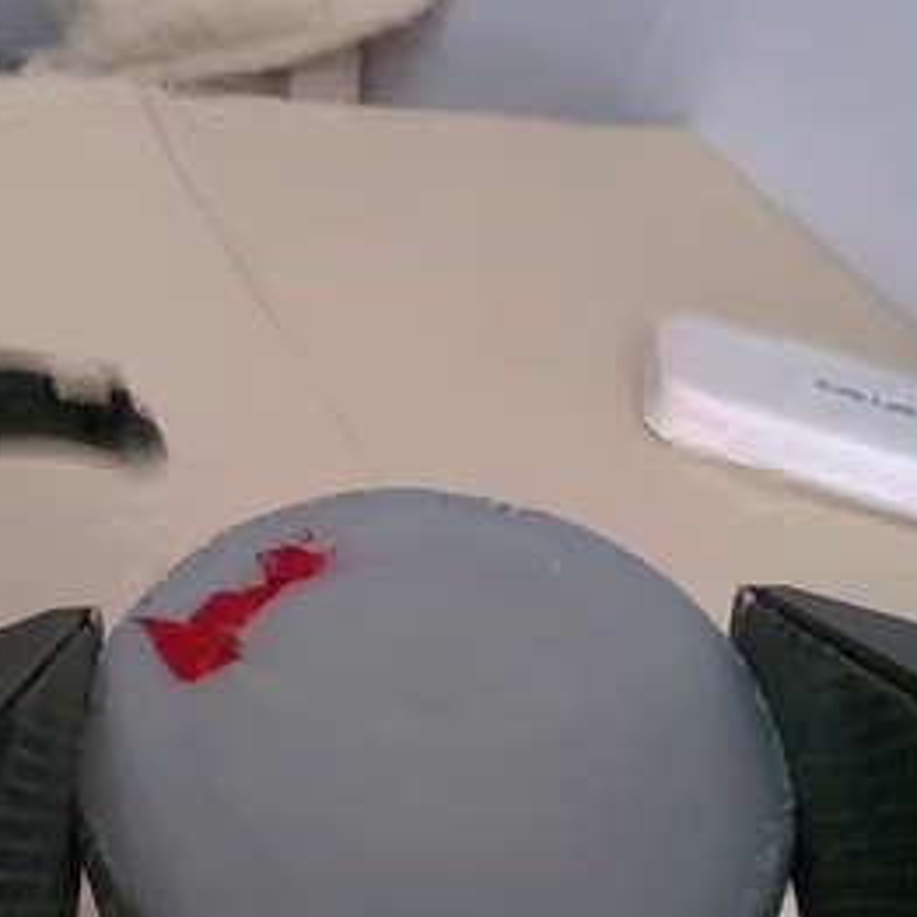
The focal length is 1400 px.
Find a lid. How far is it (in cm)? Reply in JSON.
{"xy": [428, 792], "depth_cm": 8.9}
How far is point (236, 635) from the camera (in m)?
0.099
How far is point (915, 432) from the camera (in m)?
0.638
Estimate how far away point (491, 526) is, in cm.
10.8
